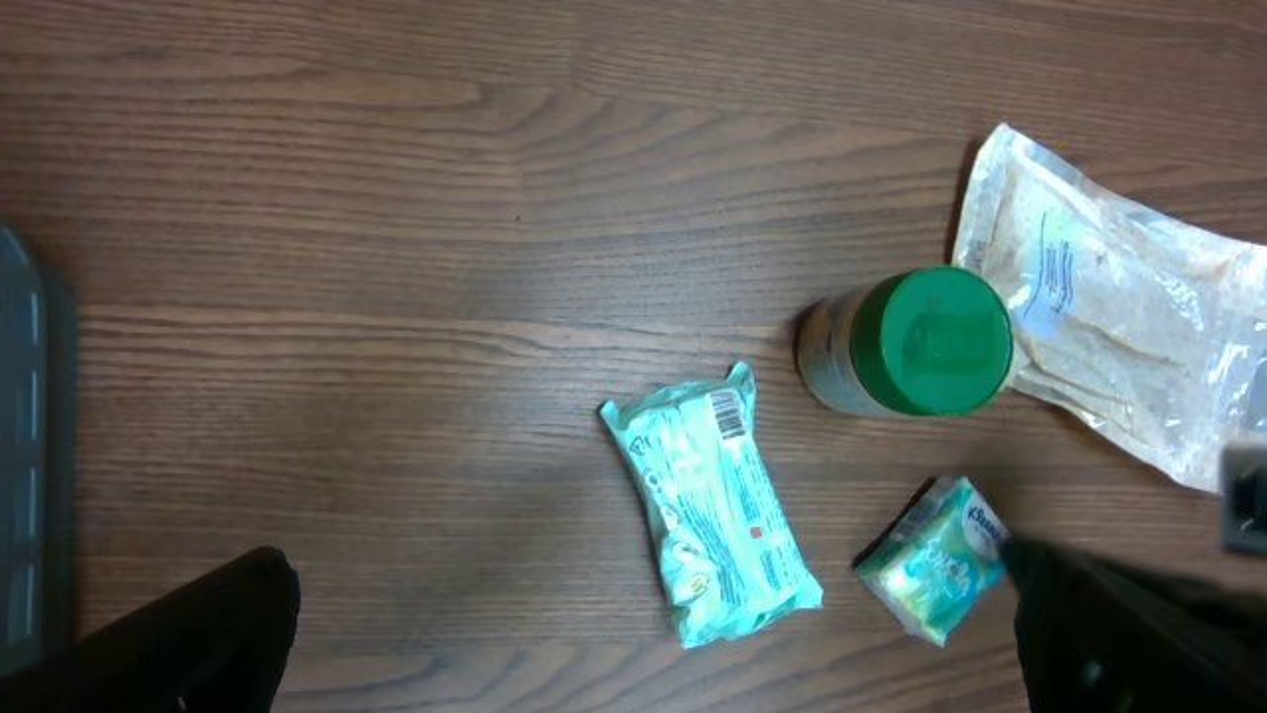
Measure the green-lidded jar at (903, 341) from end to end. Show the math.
Actual size ≈ 9.7 cm
Endpoints: (798, 341), (1012, 341)
Apparent size = 1012 − 798 = 214 px
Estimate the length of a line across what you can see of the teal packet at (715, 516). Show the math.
Actual size ≈ 12.6 cm
Endpoints: (674, 387), (753, 632)
Apparent size = √((753 − 674)² + (632 − 387)²) = 257 px
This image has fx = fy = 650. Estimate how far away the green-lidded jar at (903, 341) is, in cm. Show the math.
Depth = focal length × actual size ÷ apparent size = 650 × 9.7 ÷ 214 = 29.5 cm
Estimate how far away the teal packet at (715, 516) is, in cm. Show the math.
Depth = focal length × actual size ÷ apparent size = 650 × 12.6 ÷ 257 = 31.9 cm
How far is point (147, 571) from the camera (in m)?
0.287
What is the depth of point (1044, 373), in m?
0.364
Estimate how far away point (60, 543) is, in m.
0.276
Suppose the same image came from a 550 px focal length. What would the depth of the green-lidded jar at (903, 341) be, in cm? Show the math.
Depth = focal length × actual size ÷ apparent size = 550 × 9.7 ÷ 214 = 24.9 cm
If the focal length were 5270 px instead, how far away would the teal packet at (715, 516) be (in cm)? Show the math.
Depth = focal length × actual size ÷ apparent size = 5270 × 12.6 ÷ 257 = 258.4 cm
